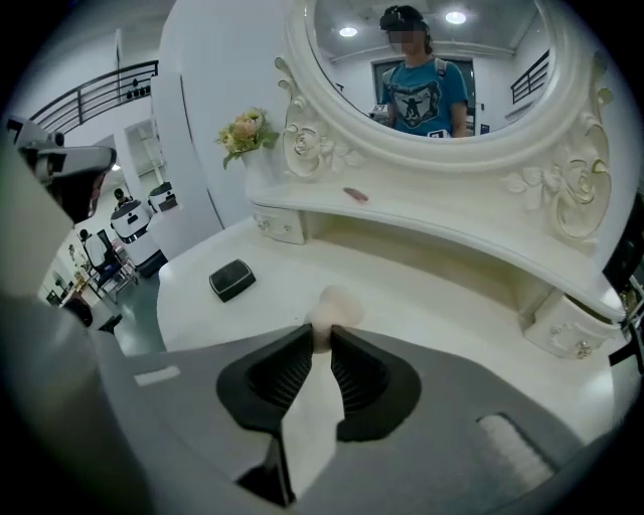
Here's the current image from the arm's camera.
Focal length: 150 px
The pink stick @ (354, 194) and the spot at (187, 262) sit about 16.4 in from each other.
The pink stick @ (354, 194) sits 9.3 in from the camera.
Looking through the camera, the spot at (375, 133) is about 8.1 in away.
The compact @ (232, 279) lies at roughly 8.6 in from the camera.
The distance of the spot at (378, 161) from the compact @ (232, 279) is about 12.4 in.
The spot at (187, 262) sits 12.2 in from the camera.
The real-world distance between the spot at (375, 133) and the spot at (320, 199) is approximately 5.9 in.
